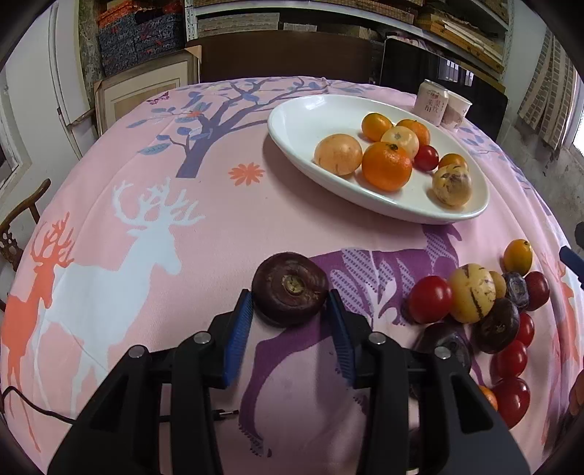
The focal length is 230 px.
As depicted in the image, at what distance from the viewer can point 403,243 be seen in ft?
0.52

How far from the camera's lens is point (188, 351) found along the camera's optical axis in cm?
6.8

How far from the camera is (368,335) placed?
0.08 m

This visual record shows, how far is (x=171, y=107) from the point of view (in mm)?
328

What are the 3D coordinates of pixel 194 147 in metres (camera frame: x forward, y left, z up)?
(0.230, 0.110, 0.109)

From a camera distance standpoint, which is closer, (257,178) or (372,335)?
(372,335)

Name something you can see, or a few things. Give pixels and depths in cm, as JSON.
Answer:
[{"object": "pink table", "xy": [219, 226], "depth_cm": 16.1}, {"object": "mandarin", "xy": [387, 166], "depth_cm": 15.8}]

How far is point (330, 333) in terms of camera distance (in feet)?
0.39

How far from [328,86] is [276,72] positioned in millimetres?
650

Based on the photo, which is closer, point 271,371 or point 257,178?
point 271,371

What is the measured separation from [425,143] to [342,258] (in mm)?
182

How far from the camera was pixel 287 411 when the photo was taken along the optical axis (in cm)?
9.1

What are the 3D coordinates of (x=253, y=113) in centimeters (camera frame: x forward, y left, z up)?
(28.4, 5.0, 18.2)

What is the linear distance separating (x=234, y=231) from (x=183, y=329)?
3.05 inches

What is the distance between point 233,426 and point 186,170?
21.8 cm

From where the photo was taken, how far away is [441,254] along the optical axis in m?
0.15

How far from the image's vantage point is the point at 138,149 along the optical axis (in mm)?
227

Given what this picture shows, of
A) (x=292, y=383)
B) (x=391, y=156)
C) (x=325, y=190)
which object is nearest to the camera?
(x=292, y=383)
